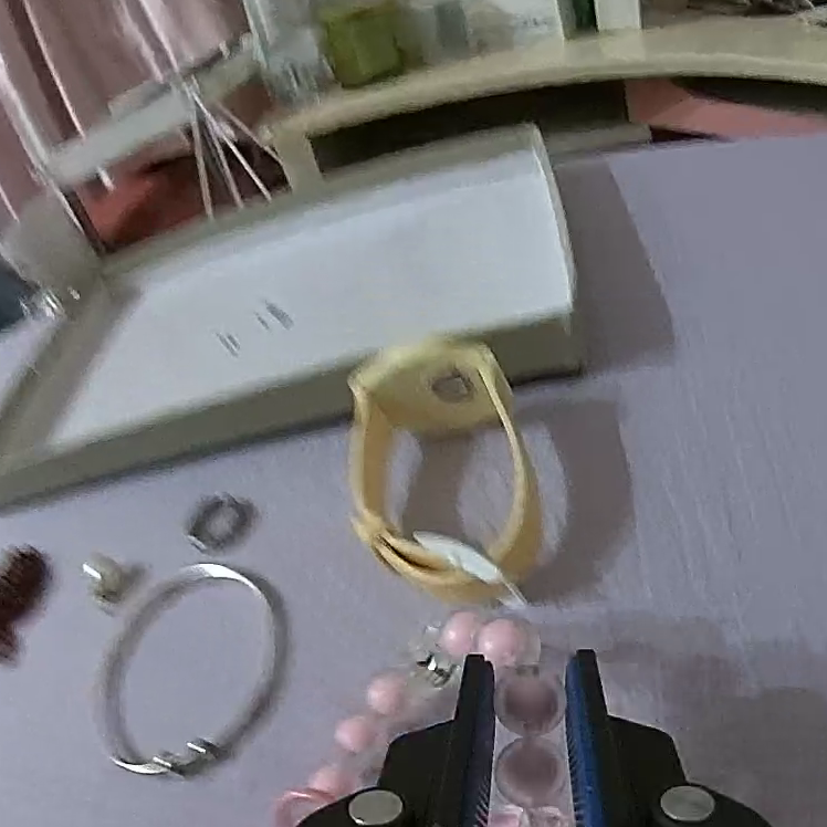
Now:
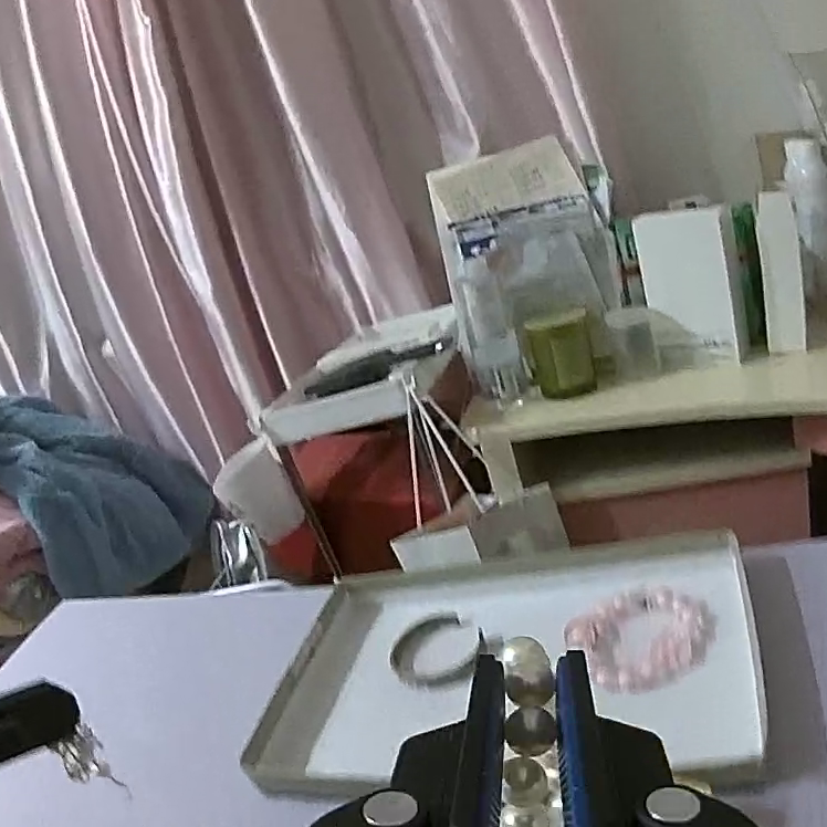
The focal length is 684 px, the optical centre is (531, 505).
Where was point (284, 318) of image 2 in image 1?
[83, 85]
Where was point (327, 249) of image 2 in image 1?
[125, 6]
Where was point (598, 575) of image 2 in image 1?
[377, 200]
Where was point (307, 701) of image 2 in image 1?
[50, 400]
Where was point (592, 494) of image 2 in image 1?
hidden
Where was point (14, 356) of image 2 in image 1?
out of view
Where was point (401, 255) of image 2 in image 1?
out of view
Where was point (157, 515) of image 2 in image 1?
out of view
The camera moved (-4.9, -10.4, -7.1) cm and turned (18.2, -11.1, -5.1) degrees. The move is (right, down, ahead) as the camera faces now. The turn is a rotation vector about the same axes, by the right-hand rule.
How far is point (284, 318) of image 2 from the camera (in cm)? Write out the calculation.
Match in image 1: (83, 85)
Lens distortion: too large to triangulate
Depth by eye ≈ 109.6 cm
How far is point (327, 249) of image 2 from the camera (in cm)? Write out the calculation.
Match in image 1: (125, 6)
Lens distortion: too large to triangulate
Depth by eye ≈ 106.4 cm
